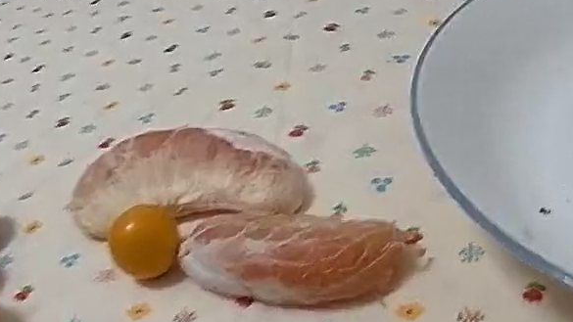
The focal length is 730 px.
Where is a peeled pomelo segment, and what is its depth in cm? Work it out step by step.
Location: (277, 258)
Edge pixels: (293, 306), (297, 216)
Size in pixels = √((297 − 293)² + (306 − 216)²) = 90 px
Physical size ≈ 2.7 cm
Distance from the camera = focal length × physical size ÷ size in pixels = 730 × 2.7 ÷ 90 = 21.9 cm
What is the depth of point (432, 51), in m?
0.237
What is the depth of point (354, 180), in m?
0.258
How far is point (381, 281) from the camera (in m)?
0.212
